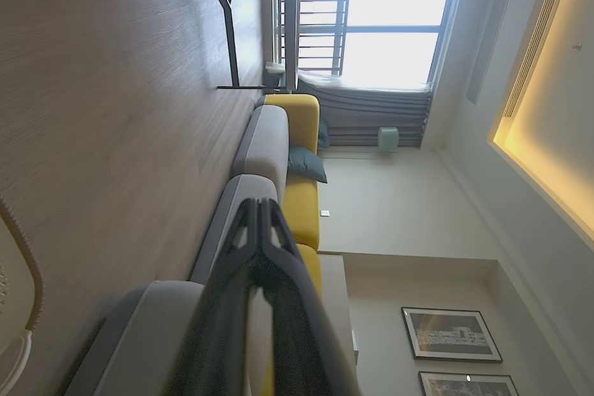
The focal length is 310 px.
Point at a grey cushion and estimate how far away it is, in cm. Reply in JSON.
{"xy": [260, 160], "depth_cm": 202.6}
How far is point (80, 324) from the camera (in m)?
0.700
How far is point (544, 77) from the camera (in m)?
2.064
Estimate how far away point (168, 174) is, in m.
1.154
